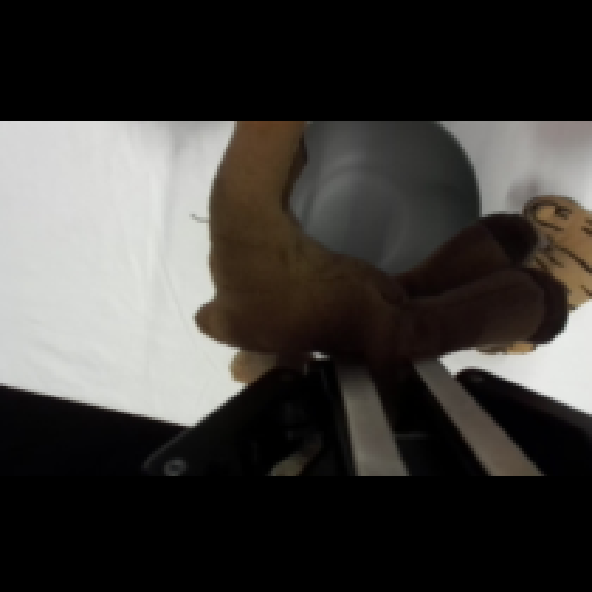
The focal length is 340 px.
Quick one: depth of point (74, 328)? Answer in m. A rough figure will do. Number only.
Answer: 0.37
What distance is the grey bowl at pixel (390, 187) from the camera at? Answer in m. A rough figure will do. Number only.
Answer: 0.31
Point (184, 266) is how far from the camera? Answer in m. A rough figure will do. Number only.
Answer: 0.35
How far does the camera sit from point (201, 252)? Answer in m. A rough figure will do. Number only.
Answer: 0.34
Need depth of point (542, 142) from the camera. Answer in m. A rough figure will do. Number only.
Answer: 0.30
